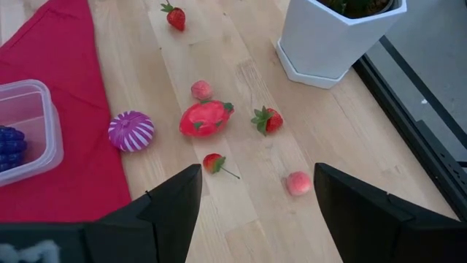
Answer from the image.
Fingertips to the strawberry seen at (268, 120): how far? Answer in millimeters. Return JSON. Answer: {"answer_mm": 224}
Left of the end effector or right of it, where's the purple-white striped ball? Return JSON. Answer: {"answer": "left"}
How far is the red fruit seen at (205, 117) displaced sideways from the gripper fingers? Answer in millimeters. Return JSON. Positive means left. Answer: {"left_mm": 48}
